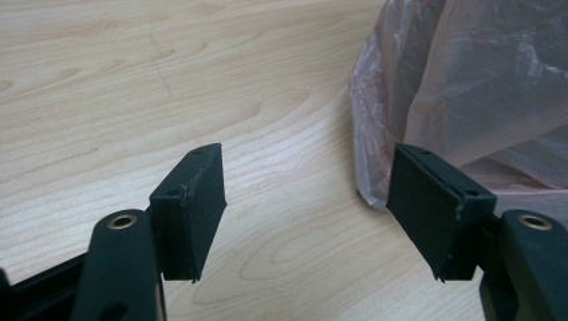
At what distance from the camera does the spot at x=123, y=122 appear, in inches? 9.0 in.
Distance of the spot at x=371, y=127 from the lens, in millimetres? 226 mm.
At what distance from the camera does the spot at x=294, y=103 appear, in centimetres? 26.6 cm.
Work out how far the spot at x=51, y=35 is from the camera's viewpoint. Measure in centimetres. 27.4 cm.
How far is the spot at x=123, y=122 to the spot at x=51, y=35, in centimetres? 13.7 cm.
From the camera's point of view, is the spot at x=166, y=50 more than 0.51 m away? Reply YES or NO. NO.
